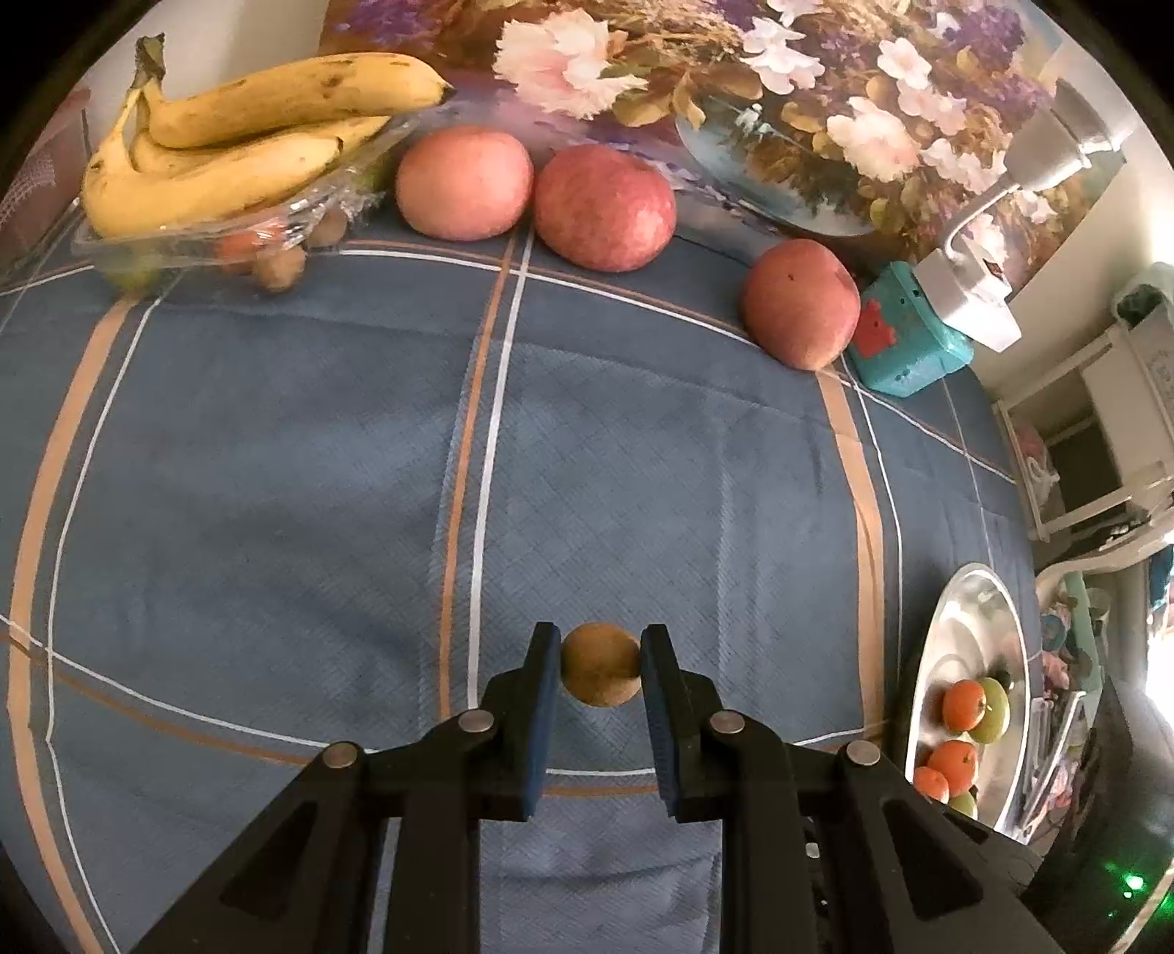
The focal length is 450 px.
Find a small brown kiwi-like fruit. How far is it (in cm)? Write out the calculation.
Pixel: (601, 654)
Opposite edges: (600, 622), (600, 707)
Apparent span = 707 - 622 = 85 px
True span: about 2.3 cm
Depth = focal length * true span / apparent span = 450 * 2.3 / 85 = 12.2 cm
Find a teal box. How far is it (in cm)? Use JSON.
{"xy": [902, 349], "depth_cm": 23.9}
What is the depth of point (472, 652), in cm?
13.8
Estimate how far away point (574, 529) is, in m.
0.164
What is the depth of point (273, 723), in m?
0.107
